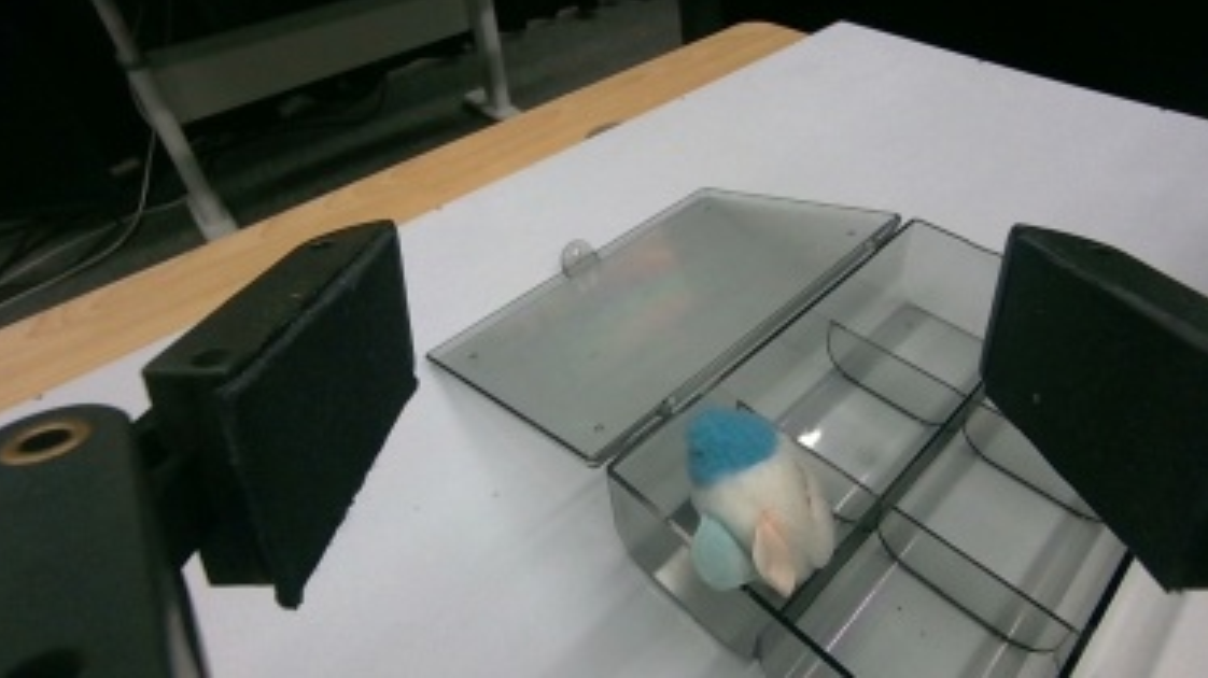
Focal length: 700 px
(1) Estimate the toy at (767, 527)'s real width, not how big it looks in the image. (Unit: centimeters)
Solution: 3.8 centimeters
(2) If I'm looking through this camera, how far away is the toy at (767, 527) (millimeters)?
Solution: 187 millimeters
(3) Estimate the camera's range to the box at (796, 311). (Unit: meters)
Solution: 0.268 meters
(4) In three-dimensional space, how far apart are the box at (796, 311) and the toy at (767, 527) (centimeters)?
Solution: 10.1 centimeters
